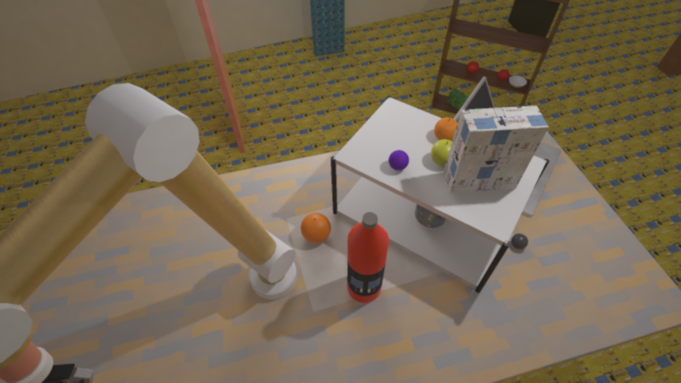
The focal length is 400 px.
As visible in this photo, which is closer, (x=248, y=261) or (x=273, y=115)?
(x=248, y=261)

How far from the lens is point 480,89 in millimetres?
1266

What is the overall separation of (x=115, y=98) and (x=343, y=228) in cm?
74.8

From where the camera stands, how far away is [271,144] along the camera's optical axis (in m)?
2.647

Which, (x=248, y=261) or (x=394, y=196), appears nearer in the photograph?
(x=248, y=261)

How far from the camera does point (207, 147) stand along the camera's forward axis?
2.636m

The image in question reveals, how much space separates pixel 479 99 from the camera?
126.5cm

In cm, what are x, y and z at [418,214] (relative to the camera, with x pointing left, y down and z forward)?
(-21.4, 6.4, 111.4)

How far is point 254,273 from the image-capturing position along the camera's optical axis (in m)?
1.026

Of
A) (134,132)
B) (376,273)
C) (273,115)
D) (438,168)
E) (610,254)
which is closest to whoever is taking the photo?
(134,132)

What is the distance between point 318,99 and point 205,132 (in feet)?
2.680

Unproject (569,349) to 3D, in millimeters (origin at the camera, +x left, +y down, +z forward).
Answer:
(-530, 367, 937)

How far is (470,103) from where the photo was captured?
1.225 metres

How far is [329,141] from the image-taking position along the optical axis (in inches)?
104.52

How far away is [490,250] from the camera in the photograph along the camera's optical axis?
42.52 inches

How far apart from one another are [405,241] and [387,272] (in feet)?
0.333

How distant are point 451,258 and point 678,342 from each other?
1557 mm
